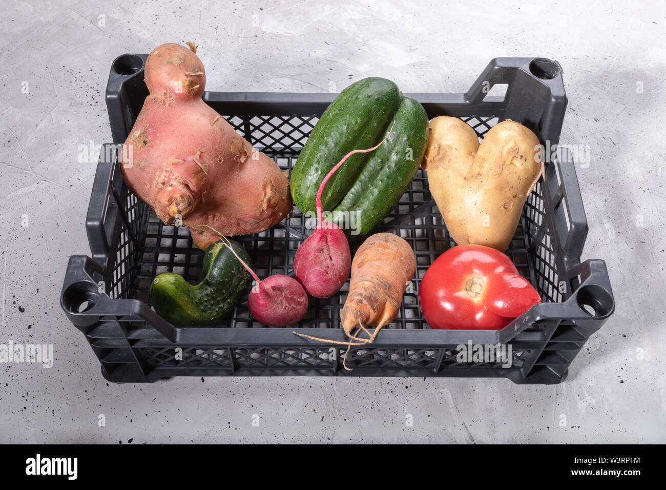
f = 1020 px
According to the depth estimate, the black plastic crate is 0.809 m from the camera.
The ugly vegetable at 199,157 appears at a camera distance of 0.728 m.
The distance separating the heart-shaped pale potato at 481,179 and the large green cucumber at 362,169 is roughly 0.090 m.
